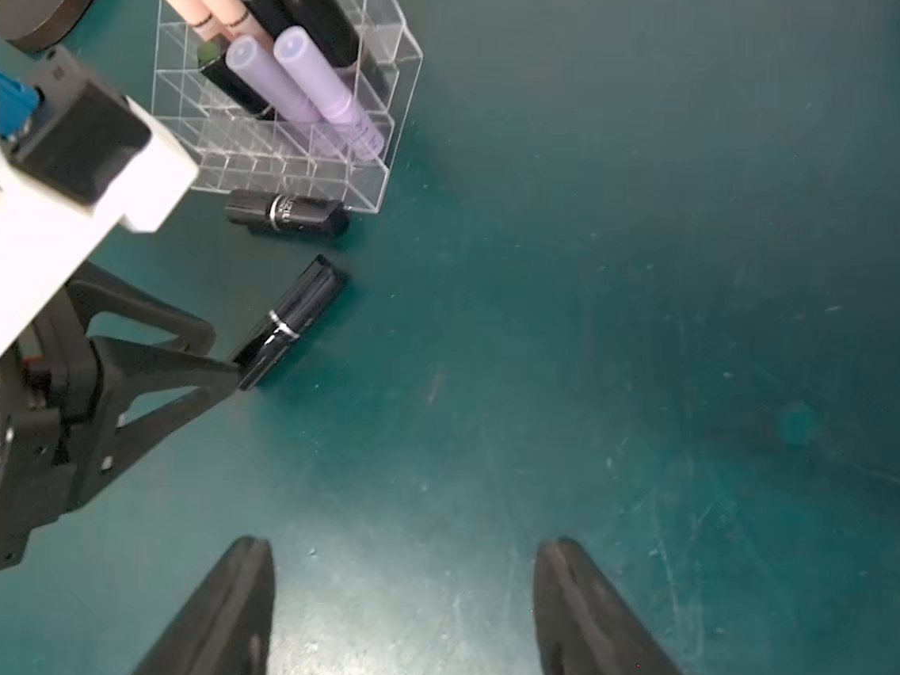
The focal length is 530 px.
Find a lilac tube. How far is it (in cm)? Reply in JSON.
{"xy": [298, 52], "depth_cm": 24.0}
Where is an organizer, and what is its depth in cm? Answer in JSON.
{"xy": [303, 168], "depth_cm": 32.2}
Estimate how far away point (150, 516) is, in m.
0.29
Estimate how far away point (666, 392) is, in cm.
21.7
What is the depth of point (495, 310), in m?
0.26
